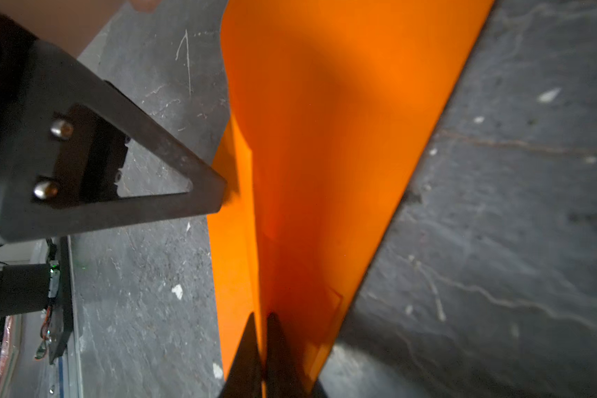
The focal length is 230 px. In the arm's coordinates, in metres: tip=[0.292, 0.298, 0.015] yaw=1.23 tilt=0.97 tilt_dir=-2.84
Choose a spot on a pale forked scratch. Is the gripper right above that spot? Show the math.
Pale forked scratch: at (185, 38)
Spot straight below the gripper: (272, 320)
Offset right in the picture ≈ -0.087 m
Offset up in the picture ≈ 0.192 m
Picture right, in the arm's axes = (cos(yaw), sin(yaw)) = (cos(1.23), sin(1.23)) = (0.334, 0.942)
Picture up, in the arm's axes = (-sin(yaw), cos(yaw)) = (-0.942, 0.334)
Move = offset right · picture right + offset up · picture up = -0.087 · (0.334, 0.942) + 0.192 · (-0.942, 0.334) = (-0.210, -0.018) m
Goal = tip + move = (0.292, 0.298) + (-0.210, -0.018) = (0.082, 0.280) m
Distance to move = √((-0.210)² + (-0.018)²) = 0.211 m
Lined up (within 0.02 m)? 0.211 ≥ 0.02, so no
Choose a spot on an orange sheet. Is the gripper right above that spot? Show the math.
Orange sheet: at (343, 70)
Spot straight below the gripper: (272, 320)
Offset right in the picture ≈ 0.041 m
Offset up in the picture ≈ 0.090 m
Picture right, in the arm's axes = (cos(yaw), sin(yaw)) = (cos(1.23), sin(1.23)) = (0.334, 0.942)
Picture up, in the arm's axes = (-sin(yaw), cos(yaw)) = (-0.942, 0.334)
Move = offset right · picture right + offset up · picture up = 0.041 · (0.334, 0.942) + 0.090 · (-0.942, 0.334) = (-0.071, 0.069) m
Goal = tip + move = (0.292, 0.298) + (-0.071, 0.069) = (0.221, 0.367) m
Distance to move = √((-0.071)² + 0.069²) = 0.099 m
Lined up (within 0.02 m)? 0.099 ≥ 0.02, so no
